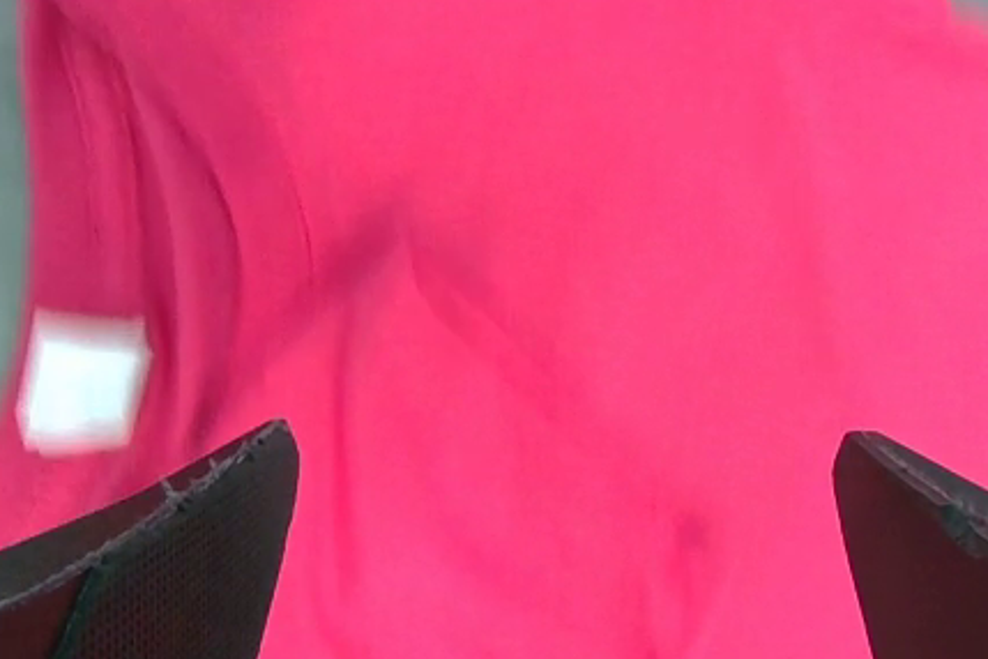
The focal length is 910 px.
To be in line with the pink fabric @ (537, 139), the fingertips should slide 0.5 inches left.
I need to move sideways to line up with the white label @ (81, 385), and the move is 4.7 inches left.
Measured along the approach axis, the fingertips are short of the white label @ (81, 385) by 1.9 inches.
The image puts the pink fabric @ (537, 139) at a depth of 10.7 inches.
